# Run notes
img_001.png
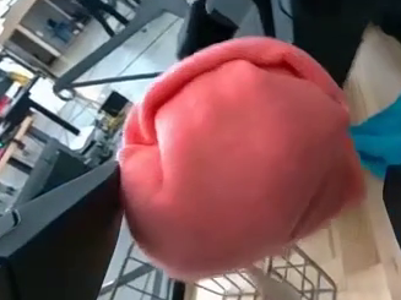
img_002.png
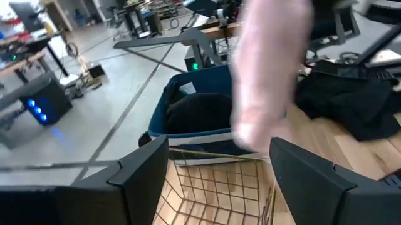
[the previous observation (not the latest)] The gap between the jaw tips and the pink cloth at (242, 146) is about 0.9 inches.
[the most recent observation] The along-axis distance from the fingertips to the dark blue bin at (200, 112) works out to 11.6 inches.
